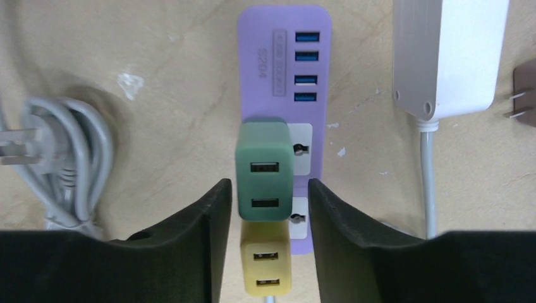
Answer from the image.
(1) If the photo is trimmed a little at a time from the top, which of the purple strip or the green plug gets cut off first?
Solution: The purple strip
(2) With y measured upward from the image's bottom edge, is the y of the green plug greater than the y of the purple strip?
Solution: No
